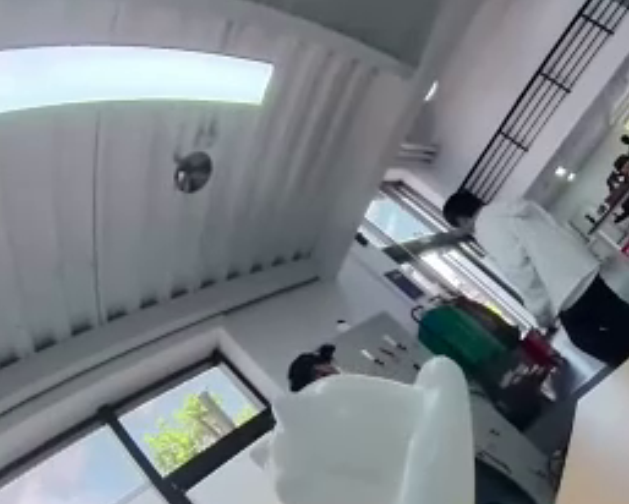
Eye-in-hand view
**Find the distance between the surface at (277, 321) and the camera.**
9.9 ft

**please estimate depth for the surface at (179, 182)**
5.8 ft

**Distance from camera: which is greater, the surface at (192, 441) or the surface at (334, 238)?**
the surface at (334, 238)

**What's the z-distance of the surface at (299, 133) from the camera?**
8.8 ft

